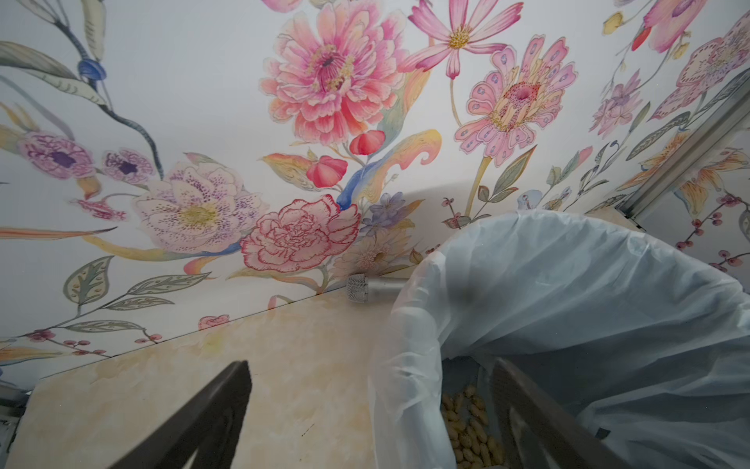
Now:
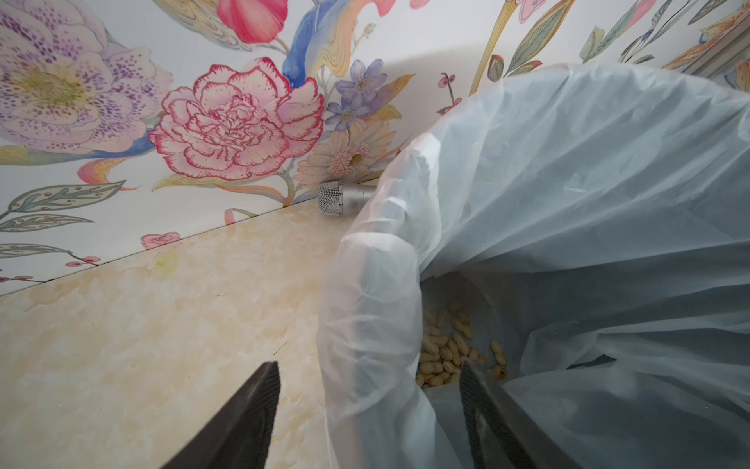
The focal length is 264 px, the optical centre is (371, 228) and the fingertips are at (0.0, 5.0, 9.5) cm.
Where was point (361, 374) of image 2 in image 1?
[410, 385]
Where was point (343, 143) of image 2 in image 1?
[371, 245]
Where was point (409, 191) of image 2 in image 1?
[429, 284]
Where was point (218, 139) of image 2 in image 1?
[284, 243]
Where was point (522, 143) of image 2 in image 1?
[499, 253]
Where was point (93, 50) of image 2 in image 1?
[231, 195]
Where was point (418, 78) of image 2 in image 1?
[427, 202]
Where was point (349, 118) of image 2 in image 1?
[376, 228]
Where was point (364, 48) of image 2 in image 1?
[390, 186]
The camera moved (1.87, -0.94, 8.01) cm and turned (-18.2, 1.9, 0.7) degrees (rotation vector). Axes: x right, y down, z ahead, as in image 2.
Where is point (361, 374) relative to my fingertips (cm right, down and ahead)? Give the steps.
Match in image 1: (410, 385)
Lens distortion: small
With the camera's turn undone = (410, 385) rotated by (18.2, -1.9, -0.7) degrees = (398, 286)
Shift in y = 286 - 374 = -88 px
Pixels from centre = 286 - 228 = 58 px
Depth = (focal length · move down - pixels from centre · move ahead) / shift = (264 · (-0.94) - 58 · 8.01) / (-88) = (-248.16 - 464.58) / (-88) = -712.74 / (-88) = 8.1 cm
Right of the camera ≈ -0.3 cm
Down from the camera ≈ 4.2 cm
Offset = (right, down, depth) - fingertips = (-0.3, 4.2, 8.1) - (0.0, 5.0, 9.5) = (-0.3, -0.8, -1.4) cm
Between the fingers? maybe
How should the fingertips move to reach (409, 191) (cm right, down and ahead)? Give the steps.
Match in image 1: (429, 284)
Lens distortion: small
With the camera's turn undone = (429, 284) rotated by (18.2, -1.9, -0.7) degrees = (419, 198)
Shift in x = 419 - 409 = 10 px
Pixels from centre = 419 - 371 = 48 px
Depth = (focal length · move right - pixels from centre · move ahead) / shift = (264 · 1.87 - 48 · 8.01) / 10 = (493.68 - 384.48) / 10 = 109.2 / 10 = 10.9 cm
Right of the camera = (x - centre x) · depth / focal length = (409 - 371) · 10.9 / 264 = 1.6 cm
Down from the camera = (y - centre y) · depth / focal length = (191 - 228) · 10.9 / 264 = -1.5 cm
Offset = (right, down, depth) - fingertips = (1.6, -1.5, 10.9) - (0.0, 5.0, 9.5) = (1.6, -6.5, 1.4) cm
Between the fingers? no
